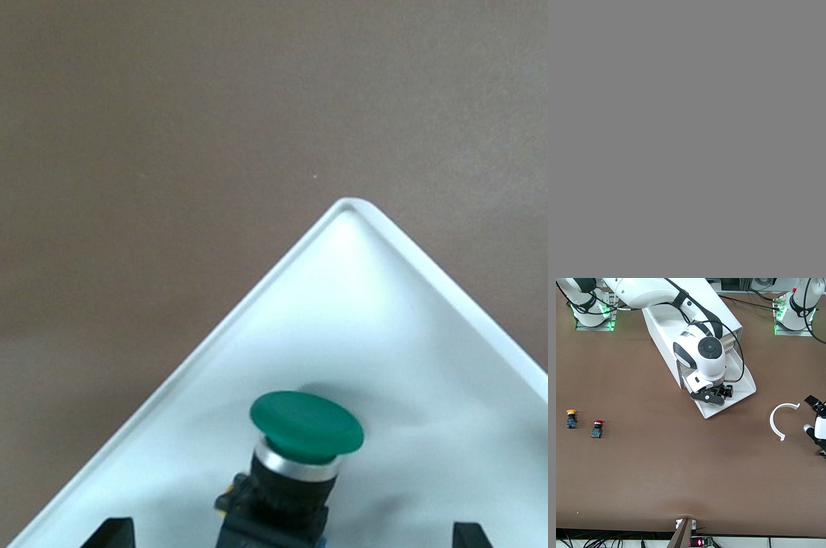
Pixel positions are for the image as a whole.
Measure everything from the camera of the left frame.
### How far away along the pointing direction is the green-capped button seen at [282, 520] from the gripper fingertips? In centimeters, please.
3.1 cm.

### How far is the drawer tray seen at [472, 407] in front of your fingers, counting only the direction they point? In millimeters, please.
59 mm.

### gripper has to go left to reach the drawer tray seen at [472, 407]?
Nope.

